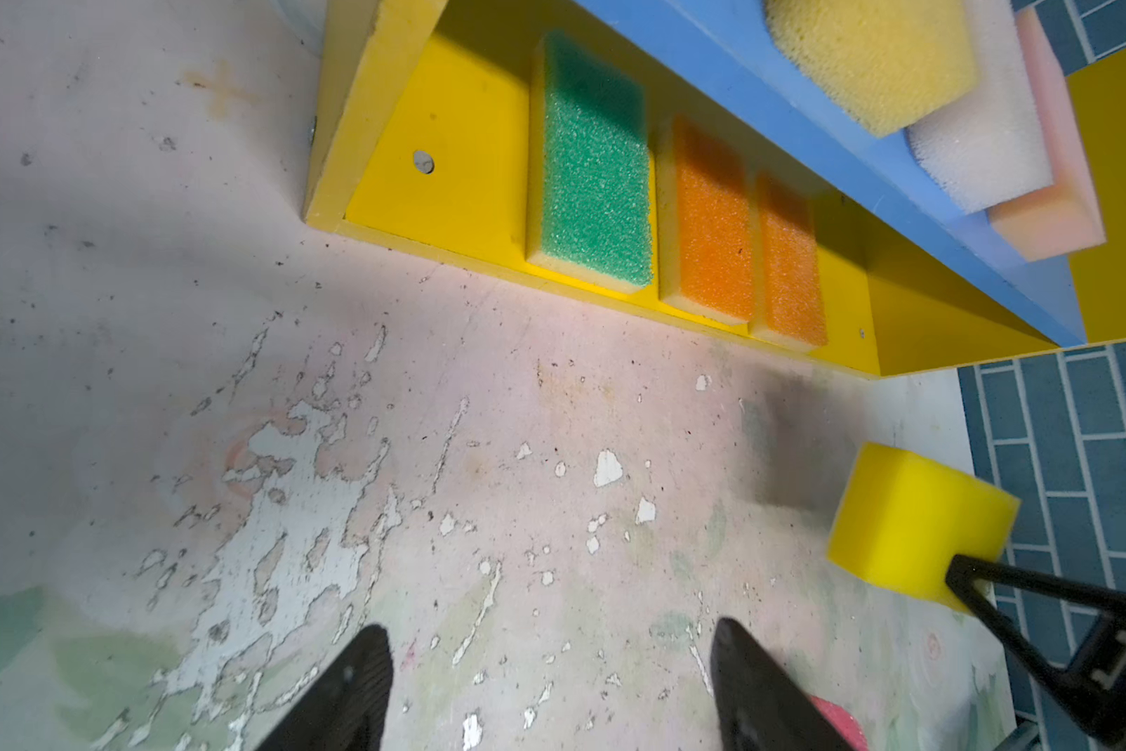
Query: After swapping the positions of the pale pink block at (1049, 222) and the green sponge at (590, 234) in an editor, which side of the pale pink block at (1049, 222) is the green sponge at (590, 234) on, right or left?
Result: right
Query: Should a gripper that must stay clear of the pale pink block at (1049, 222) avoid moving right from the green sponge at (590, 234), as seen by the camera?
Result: yes
